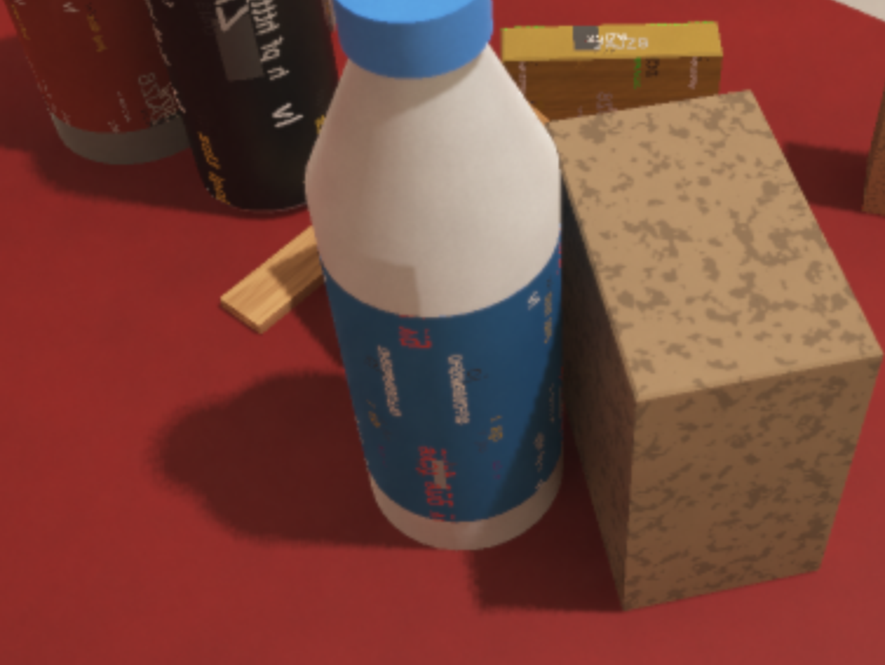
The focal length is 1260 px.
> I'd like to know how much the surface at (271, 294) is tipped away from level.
roughly 1 deg
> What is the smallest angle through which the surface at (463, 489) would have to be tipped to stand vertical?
roughly 0 deg
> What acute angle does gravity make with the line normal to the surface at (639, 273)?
roughly 0 deg
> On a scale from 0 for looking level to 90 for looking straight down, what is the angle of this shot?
roughly 51 deg
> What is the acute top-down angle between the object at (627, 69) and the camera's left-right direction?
roughly 2 deg
